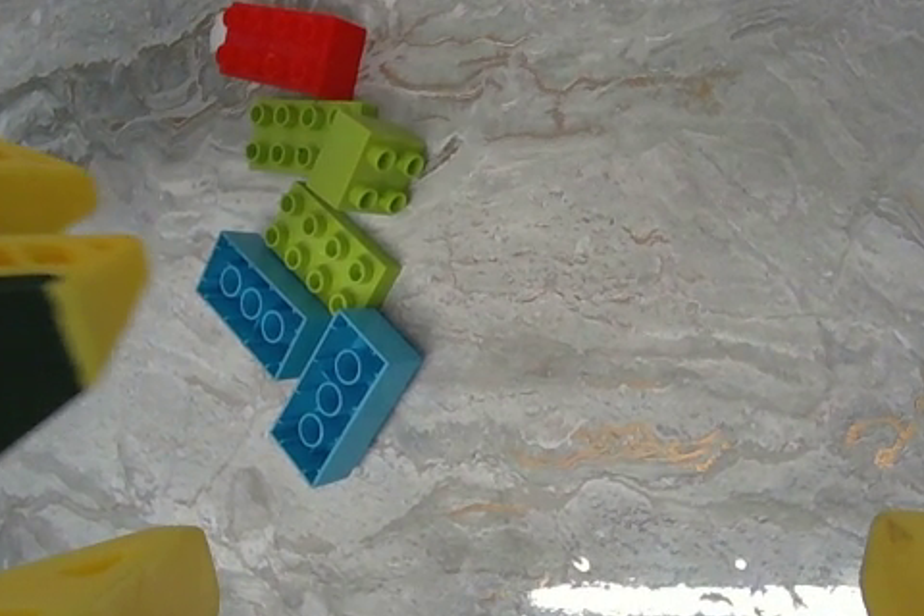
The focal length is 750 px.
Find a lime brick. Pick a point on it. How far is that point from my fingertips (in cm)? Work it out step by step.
Where the fingertips would meet: pixel (538, 554), depth ≈ 9.3 cm
Lime brick: pixel (341, 264), depth ≈ 29.8 cm
Ahead = object depth - fingertip depth = 29.8 - 9.3 = 20.5 cm
Right of the fingertips ≈ -7.6 cm
Down from the fingertips ≈ -3.8 cm
Total distance = √(ahead² + right² + down²) = √(20.5² + (-7.6)² + (-3.8)²) = 22.2 cm
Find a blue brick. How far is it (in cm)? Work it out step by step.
Position in the image: (359, 374)
Edges: (298, 469), (387, 323)
Span in the image = √((387 - 298)² + (469 - 323)²) = 171 px
True span ≈ 6.8 cm
Depth = focal length × true span / span in the image = 750 × 6.8 / 171 = 29.8 cm
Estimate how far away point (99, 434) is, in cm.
40.4
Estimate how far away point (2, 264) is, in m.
0.177
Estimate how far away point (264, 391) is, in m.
0.335
